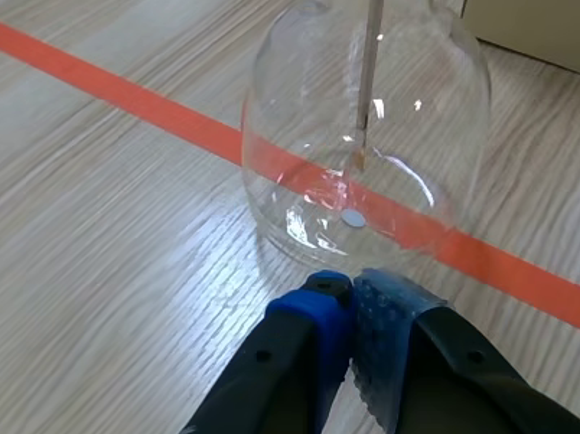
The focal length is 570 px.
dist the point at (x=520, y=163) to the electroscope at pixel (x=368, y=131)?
12.2 centimeters.
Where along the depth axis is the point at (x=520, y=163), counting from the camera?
27.6 centimeters.
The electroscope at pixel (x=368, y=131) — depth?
18.9 centimeters.
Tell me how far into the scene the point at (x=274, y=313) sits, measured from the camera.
11.4 centimeters.
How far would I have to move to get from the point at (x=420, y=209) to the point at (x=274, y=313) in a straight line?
11.6 centimeters.
